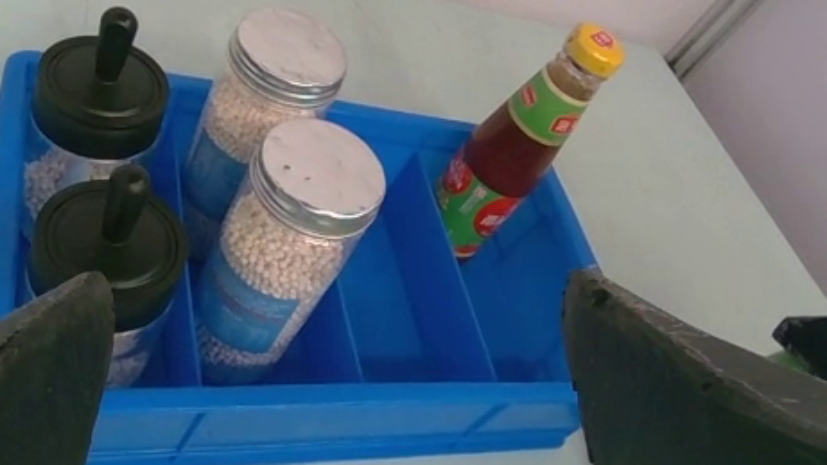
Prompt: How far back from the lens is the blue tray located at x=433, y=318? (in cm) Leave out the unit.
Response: 47.4

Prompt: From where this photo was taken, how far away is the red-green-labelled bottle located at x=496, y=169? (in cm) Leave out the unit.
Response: 46.9

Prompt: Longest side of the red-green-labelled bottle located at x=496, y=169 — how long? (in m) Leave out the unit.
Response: 0.158

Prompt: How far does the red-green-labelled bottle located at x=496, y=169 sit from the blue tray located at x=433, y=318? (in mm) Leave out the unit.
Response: 99

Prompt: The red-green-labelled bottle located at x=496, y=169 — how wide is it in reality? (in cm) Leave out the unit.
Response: 4.5

